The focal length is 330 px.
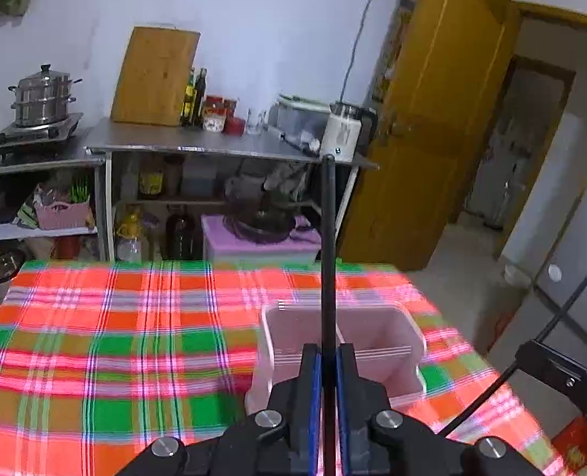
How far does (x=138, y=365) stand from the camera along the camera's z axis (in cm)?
34.3

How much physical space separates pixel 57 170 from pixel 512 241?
3.328m

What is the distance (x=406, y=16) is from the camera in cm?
149.1

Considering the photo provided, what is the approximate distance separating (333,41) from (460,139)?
2.989ft

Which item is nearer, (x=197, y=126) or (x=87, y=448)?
(x=87, y=448)

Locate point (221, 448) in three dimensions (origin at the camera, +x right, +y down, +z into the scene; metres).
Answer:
(-0.019, 0.049, 0.067)

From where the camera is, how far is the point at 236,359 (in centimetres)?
38.6

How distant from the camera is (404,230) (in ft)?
6.279

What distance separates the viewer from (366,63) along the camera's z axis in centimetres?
163.5

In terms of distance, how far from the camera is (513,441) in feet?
1.042

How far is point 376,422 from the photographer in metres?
0.071

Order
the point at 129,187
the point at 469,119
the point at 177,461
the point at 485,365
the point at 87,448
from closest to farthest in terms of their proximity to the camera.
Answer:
the point at 177,461 → the point at 87,448 → the point at 485,365 → the point at 129,187 → the point at 469,119

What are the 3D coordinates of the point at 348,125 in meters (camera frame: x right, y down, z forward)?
(0.215, -0.461, 1.295)

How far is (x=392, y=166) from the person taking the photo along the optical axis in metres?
1.610

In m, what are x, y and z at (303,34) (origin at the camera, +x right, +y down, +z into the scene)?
(0.022, -1.016, 1.434)

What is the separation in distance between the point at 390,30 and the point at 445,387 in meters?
1.837

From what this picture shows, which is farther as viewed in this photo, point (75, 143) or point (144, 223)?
point (144, 223)

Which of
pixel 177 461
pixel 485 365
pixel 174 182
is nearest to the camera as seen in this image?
pixel 177 461

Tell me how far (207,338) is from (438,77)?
1.617 metres

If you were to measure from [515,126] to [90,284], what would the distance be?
4079 mm

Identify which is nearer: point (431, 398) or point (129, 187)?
point (431, 398)

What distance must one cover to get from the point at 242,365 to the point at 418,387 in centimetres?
20.8

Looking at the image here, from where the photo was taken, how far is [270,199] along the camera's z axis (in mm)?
1611
